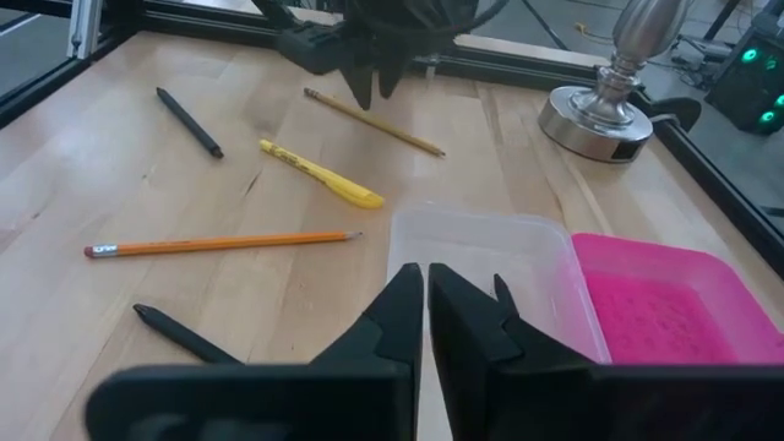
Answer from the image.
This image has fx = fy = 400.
can u tell if the yellow highlighter at [352, 191] is left or right of gripper
left
Does the black pen at [208, 142] appear on the left or right relative to the tool tip?
left
Does the TCP fall short of the black pen at [208, 142] after 10 centimeters along its heading? (Y/N)
Y
Along the line the hand is pointing, how far ahead of the fingertips does the yellow highlighter at [352, 191] lie? In cm, please. Digits only.
23.5
